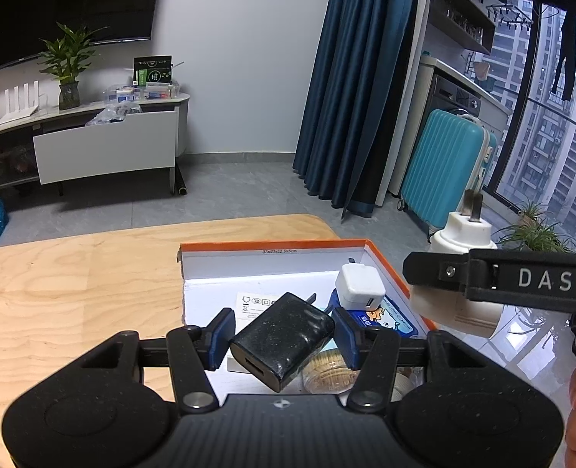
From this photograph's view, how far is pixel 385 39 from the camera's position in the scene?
92.6cm

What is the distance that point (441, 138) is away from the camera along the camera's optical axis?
1.20 meters

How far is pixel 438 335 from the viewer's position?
8.8 centimetres

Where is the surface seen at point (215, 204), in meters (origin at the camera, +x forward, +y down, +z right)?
(1.257, -0.136, -0.324)

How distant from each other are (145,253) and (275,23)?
147.7 cm

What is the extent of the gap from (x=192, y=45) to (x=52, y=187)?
1047 mm

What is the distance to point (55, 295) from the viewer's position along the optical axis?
23.7cm

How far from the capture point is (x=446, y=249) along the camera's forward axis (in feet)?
0.51

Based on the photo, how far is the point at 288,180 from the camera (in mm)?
1623

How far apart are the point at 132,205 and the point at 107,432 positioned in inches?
50.90

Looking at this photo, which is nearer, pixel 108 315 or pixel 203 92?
pixel 108 315

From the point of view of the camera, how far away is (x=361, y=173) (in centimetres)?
124.8

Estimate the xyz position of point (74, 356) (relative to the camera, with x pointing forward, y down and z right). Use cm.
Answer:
(18.9, 10.9, -19.6)

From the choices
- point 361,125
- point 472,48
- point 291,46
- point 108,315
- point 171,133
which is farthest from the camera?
point 472,48

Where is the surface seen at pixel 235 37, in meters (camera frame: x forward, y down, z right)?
(1.220, -1.037, -0.266)

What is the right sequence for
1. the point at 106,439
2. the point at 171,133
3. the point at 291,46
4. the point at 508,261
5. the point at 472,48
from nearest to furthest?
1. the point at 106,439
2. the point at 508,261
3. the point at 171,133
4. the point at 291,46
5. the point at 472,48

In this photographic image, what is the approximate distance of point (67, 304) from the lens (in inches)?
9.18

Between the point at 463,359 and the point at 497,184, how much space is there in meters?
2.80

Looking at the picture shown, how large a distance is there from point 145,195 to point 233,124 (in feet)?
2.17

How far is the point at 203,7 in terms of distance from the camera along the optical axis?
1057 mm

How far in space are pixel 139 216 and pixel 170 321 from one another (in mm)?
969

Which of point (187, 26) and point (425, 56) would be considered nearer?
point (187, 26)

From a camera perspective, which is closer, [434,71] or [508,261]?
[508,261]
